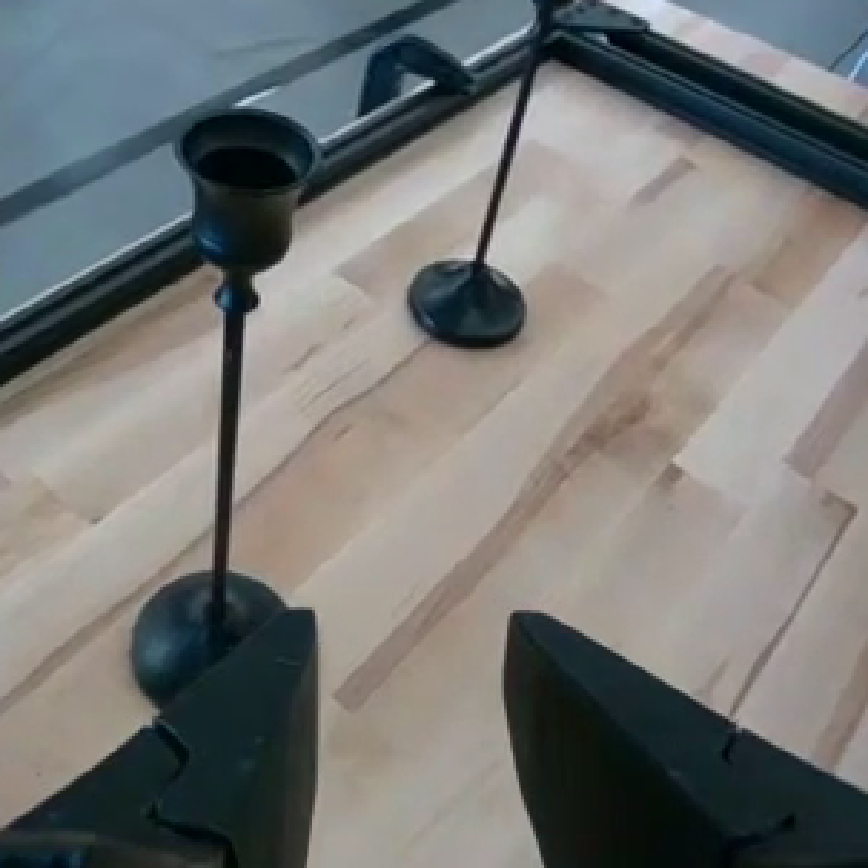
[request] Is the dark round holder at 468,305 under 40 millimeters wide? Return a boolean.
[reply] False
[request] If the dark round holder at 468,305 were pushed to the black stemmed holder at 250,153, would it move closer to the viewer or farther from the viewer?
[reply] Closer
[request] Across the image, toward the black stemmed holder at 250,153, which way does the dark round holder at 468,305 need to go? Left or right?
[reply] Left
